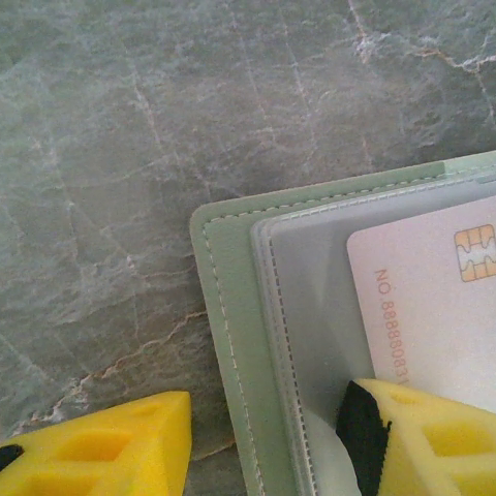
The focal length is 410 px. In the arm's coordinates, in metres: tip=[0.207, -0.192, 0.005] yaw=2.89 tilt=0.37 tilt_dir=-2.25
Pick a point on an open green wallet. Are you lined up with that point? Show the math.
Open green wallet: at (225, 310)
Going straight down, the gripper lands at: (271, 399)
Offset right in the picture ≈ -0.010 m
Offset up in the picture ≈ 0.021 m
Picture right, in the arm's axes = (cos(yaw), sin(yaw)) = (cos(2.89), sin(2.89)) = (-0.969, 0.249)
Picture up, in the arm's axes = (-sin(yaw), cos(yaw)) = (-0.249, -0.969)
Move = offset right × picture right + offset up × picture up = -0.010 × (-0.969, 0.249) + 0.021 × (-0.249, -0.969) = (0.004, -0.023) m
New position = tip + move = (0.207, -0.192) + (0.004, -0.023) = (0.211, -0.215) m
Distance to move = √(0.004² + (-0.023)²) = 0.023 m
Lined up (within 0.02 m)? 0.023 ≥ 0.02, so no
